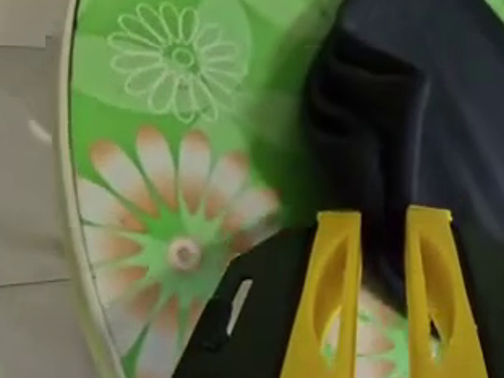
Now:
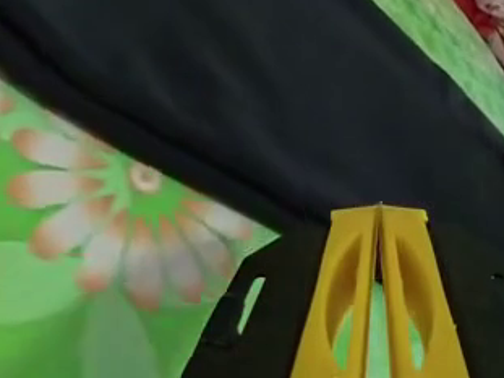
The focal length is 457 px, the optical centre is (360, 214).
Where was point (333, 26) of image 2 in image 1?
out of view
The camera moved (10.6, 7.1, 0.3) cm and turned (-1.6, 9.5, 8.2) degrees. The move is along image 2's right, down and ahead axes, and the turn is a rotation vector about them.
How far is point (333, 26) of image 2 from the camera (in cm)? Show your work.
In image 1: out of view, so can't triangulate
Depth by eye ~ 41.6 cm
